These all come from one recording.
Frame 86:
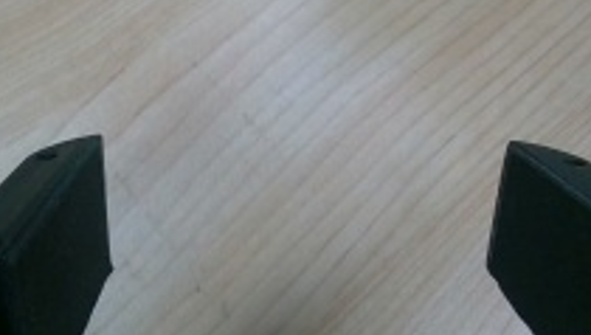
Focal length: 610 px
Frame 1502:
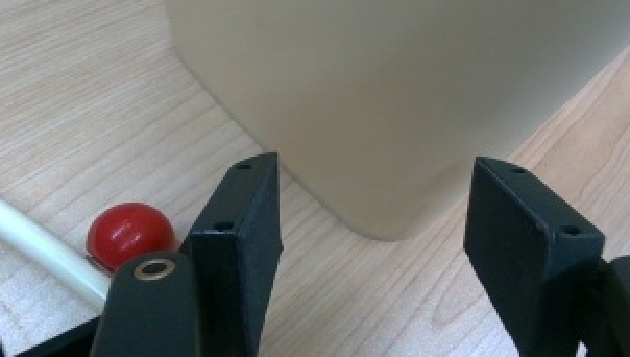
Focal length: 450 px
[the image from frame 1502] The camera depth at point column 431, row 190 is 5 inches.
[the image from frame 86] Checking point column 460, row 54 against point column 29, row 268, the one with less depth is point column 29, row 268.
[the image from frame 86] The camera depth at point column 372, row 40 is 7 inches.
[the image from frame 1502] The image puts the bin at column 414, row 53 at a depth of 4 inches.
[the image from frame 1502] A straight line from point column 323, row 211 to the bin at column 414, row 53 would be 3 inches long.
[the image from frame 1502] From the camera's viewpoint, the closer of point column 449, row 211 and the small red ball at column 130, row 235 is the small red ball at column 130, row 235.
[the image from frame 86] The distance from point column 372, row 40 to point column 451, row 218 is 2 inches.
